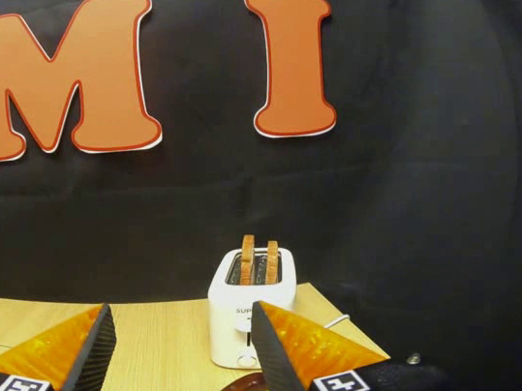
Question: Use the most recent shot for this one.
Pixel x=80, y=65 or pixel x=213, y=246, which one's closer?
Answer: Pixel x=80, y=65

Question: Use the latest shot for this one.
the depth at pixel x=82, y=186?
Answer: 468 millimetres

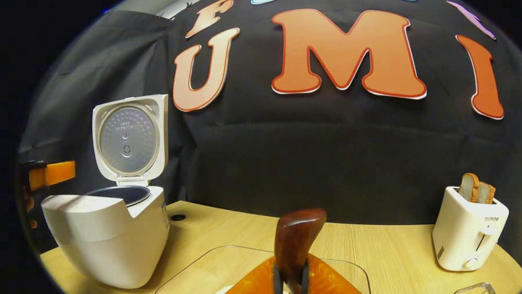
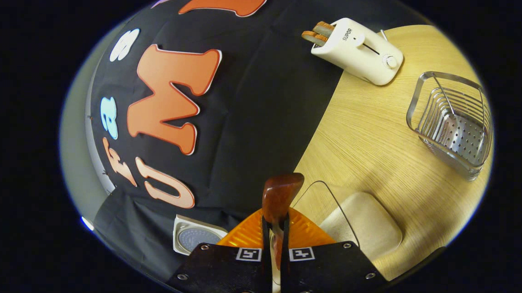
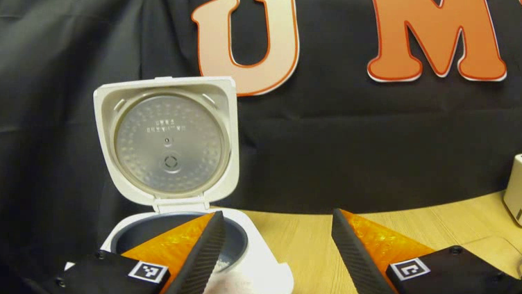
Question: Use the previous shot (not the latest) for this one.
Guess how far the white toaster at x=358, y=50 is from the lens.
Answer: 161 millimetres

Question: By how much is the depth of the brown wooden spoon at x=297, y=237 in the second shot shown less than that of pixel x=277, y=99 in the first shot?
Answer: 424 millimetres

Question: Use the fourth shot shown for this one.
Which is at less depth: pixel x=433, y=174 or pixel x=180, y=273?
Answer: Pixel x=180, y=273

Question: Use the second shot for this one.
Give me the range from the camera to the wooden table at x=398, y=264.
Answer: 217 millimetres

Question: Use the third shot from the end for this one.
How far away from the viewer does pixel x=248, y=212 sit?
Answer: 583 millimetres

